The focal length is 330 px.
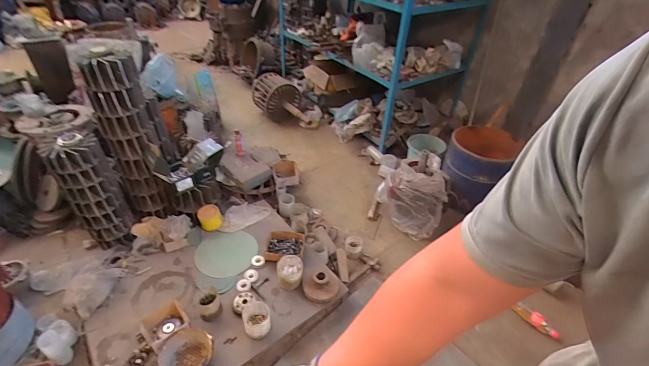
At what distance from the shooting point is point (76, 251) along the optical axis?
168.6cm

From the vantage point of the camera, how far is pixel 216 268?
1498 mm

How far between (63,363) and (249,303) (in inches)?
27.91

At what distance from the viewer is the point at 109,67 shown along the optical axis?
4.341 ft

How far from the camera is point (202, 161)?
1729mm

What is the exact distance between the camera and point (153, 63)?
2.347 m

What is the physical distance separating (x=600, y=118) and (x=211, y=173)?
1733mm

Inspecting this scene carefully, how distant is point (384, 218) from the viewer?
6.519 feet

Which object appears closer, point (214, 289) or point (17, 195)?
point (214, 289)

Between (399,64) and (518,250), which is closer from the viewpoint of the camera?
(518,250)

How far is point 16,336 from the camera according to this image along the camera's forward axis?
124.2 cm

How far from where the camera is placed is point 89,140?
56.11 inches

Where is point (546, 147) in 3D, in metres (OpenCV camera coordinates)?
(0.183, -0.029, 0.270)

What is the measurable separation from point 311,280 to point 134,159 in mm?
1000

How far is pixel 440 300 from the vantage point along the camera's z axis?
1.244ft

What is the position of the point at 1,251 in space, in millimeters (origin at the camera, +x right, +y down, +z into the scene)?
(-1578, 334, 1601)

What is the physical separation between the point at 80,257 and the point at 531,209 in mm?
2017

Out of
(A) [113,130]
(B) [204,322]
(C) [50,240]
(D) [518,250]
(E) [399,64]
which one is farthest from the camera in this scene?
(E) [399,64]

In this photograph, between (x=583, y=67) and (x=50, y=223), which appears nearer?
(x=50, y=223)

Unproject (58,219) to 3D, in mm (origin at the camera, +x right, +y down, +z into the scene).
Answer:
(-1396, 190, 1721)

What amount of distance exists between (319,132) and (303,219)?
42.64 inches

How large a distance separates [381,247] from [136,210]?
134.3cm

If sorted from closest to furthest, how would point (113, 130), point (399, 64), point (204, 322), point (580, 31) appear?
point (204, 322) < point (113, 130) < point (580, 31) < point (399, 64)
